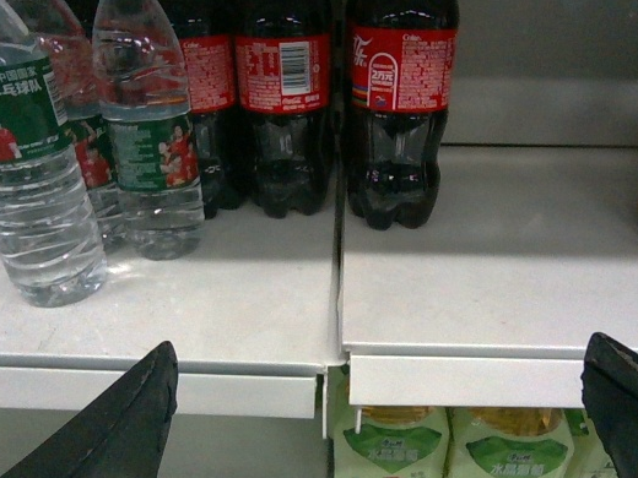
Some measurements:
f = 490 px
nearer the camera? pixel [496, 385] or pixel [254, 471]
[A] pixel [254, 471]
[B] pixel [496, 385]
[B]

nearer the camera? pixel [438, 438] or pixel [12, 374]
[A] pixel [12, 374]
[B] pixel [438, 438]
[A]

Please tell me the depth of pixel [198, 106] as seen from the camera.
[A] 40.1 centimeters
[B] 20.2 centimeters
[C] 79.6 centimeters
[A]

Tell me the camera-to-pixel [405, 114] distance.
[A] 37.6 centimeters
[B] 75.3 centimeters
[A]

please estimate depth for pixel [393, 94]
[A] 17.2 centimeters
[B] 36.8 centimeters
[B]

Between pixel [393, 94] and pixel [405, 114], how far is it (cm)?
1.8 centimeters.

